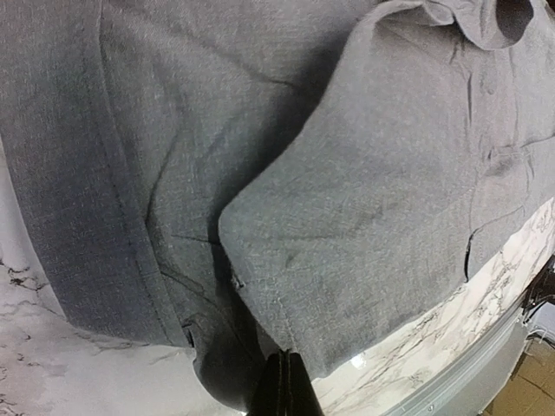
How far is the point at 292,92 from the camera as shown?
0.099 m

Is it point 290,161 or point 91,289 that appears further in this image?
point 290,161

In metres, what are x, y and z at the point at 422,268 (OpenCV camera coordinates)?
(0.076, 0.030, 0.146)

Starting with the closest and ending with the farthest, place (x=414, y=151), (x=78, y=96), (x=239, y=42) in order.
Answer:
(x=78, y=96), (x=239, y=42), (x=414, y=151)

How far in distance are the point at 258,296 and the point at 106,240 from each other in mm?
59

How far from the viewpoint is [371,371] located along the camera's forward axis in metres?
0.188

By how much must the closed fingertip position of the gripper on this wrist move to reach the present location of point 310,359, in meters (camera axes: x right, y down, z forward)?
(0.012, 0.015, 0.033)

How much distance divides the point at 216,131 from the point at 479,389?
2.186 ft

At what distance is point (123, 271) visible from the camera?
82 mm

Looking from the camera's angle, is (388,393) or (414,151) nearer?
(414,151)

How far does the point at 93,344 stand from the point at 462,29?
0.812 feet

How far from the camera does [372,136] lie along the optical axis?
0.111m

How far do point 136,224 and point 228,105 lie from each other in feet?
0.157

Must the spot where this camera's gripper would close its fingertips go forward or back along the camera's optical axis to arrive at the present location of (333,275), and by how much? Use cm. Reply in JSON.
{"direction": "forward", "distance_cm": 3.0}

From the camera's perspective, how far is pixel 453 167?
0.142 metres

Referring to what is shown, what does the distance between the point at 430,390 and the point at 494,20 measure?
0.364 m

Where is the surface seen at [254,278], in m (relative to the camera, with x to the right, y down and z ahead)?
(-0.010, 0.024, 0.106)

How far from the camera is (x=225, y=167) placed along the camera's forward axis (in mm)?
98

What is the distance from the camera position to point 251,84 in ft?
0.302

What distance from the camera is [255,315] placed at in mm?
108

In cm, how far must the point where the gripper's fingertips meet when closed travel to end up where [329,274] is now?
4.5

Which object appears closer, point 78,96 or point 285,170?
point 78,96

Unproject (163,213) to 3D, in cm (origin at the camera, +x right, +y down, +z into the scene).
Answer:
(-3.8, 0.0, 8.9)

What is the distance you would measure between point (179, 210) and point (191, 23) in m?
0.060

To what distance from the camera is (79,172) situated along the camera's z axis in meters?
0.067

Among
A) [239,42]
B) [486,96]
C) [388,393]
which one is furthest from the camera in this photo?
[388,393]

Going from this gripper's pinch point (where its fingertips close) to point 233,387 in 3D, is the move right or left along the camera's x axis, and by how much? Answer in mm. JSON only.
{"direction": "left", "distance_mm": 23}
